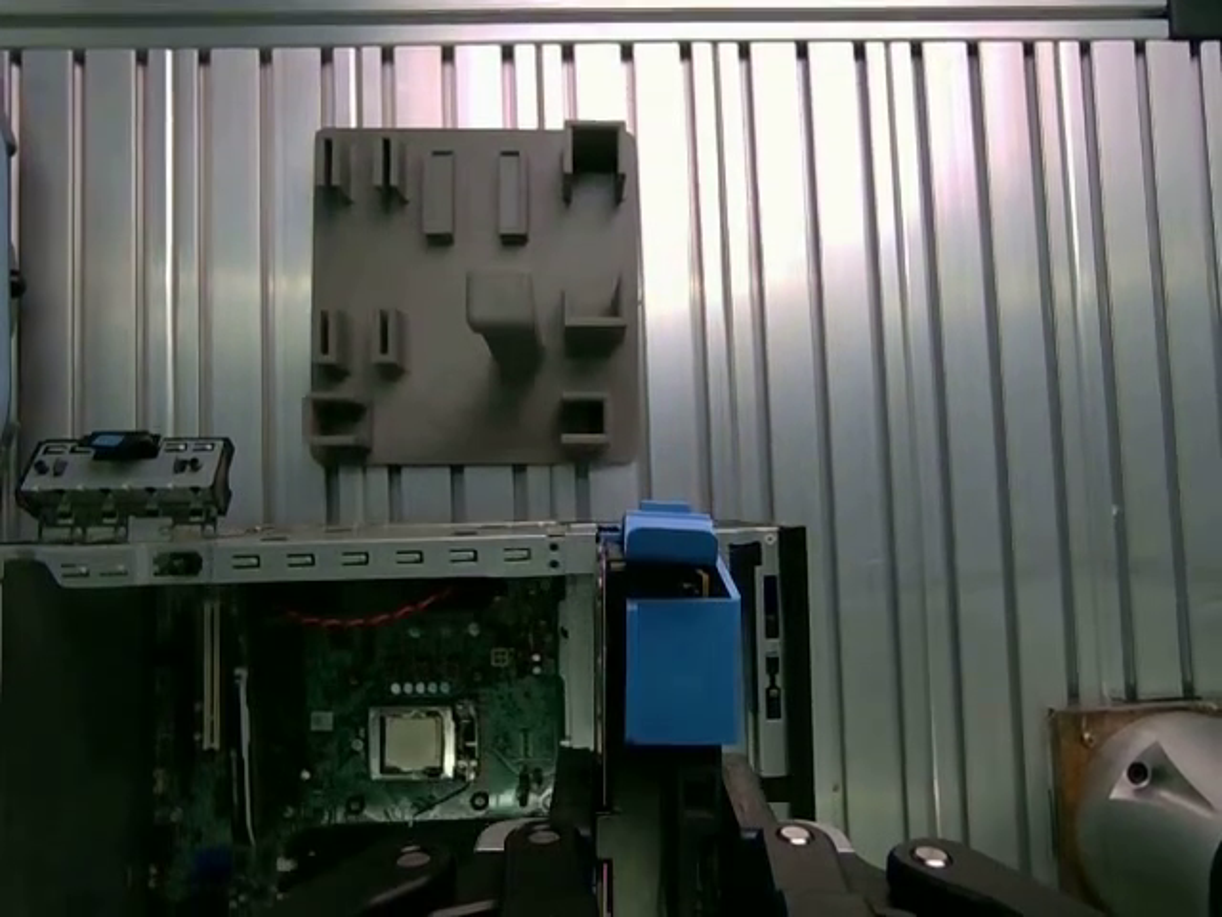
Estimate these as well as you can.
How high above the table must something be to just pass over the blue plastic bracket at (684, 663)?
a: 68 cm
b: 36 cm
b
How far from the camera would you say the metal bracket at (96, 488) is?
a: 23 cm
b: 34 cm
b
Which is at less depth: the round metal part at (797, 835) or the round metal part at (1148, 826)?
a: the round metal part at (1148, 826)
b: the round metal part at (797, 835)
b
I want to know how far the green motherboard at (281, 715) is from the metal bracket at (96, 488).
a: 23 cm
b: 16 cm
b
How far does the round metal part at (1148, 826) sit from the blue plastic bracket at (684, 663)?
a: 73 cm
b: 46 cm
b
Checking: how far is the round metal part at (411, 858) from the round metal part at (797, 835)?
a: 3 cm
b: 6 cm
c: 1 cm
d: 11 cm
b
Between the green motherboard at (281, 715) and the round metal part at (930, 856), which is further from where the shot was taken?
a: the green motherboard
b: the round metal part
a
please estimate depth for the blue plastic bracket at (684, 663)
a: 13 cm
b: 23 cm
a
